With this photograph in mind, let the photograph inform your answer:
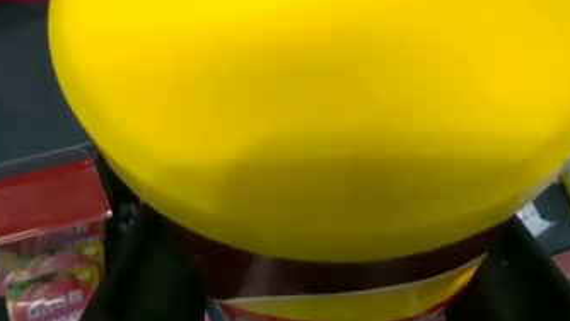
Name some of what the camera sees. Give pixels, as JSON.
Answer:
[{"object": "yellow-lidded can", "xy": [340, 46]}]

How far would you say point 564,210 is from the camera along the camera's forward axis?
0.779 m

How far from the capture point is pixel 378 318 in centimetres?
7.5

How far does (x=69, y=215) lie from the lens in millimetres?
326

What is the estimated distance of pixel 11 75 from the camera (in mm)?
373

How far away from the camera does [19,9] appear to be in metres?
0.421
